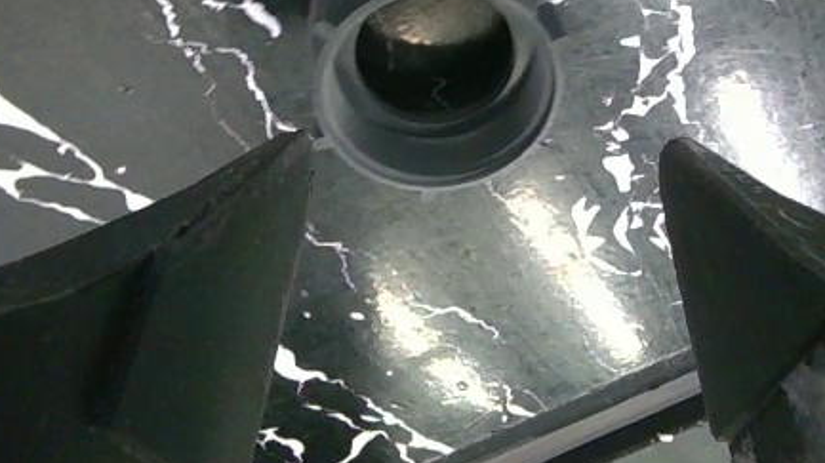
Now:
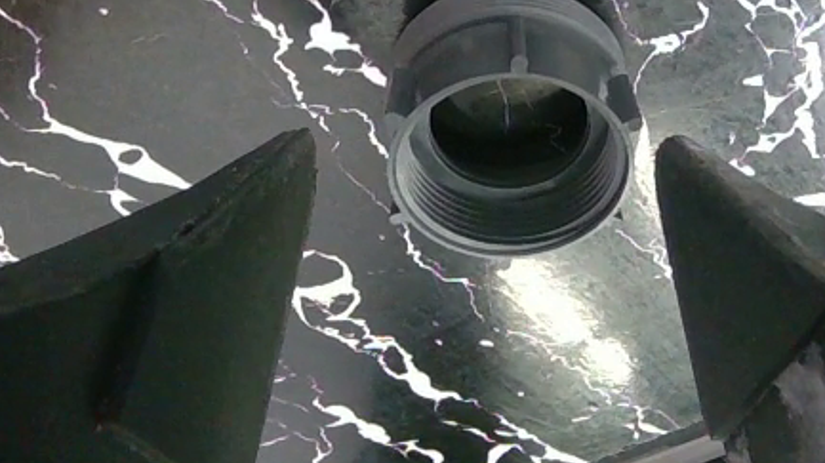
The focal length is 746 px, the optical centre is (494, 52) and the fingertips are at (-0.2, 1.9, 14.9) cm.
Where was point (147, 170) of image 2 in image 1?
out of view
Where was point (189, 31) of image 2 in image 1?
out of view
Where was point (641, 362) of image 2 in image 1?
[512, 337]
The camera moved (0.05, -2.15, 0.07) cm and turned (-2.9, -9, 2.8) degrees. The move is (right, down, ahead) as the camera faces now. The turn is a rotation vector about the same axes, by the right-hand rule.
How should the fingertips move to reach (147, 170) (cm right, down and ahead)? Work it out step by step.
Same point in image 1: out of view, so can't triangulate
Depth by eye ≈ 19.4 cm
Right of the camera = (x − centre x) × depth / focal length = (147 − 494) × 19.4 / 746 = -9.0 cm
Down from the camera = (y − centre y) × depth / focal length = (170 − 52) × 19.4 / 746 = 3.1 cm
From the fingertips = (right, down, depth) − fingertips = (-9.0, 3.1, 19.4) − (-0.2, 1.9, 14.9) = (-8.8, 1.2, 4.5) cm
Between the fingers? no
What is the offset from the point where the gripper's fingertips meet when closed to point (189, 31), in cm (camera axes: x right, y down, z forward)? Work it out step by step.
Same point in image 1: out of view, so can't triangulate
Depth by eye ≈ 17.1 cm
Right of the camera = (x − centre x) × depth / focal length = (189 − 494) × 17.1 / 746 = -7.0 cm
Down from the camera = (y − centre y) × depth / focal length = (31 − 52) × 17.1 / 746 = -0.5 cm
From the fingertips = (right, down, depth) − fingertips = (-7.0, -0.5, 17.1) − (-0.2, 1.9, 14.9) = (-6.8, -2.4, 2.2) cm
Between the fingers? no
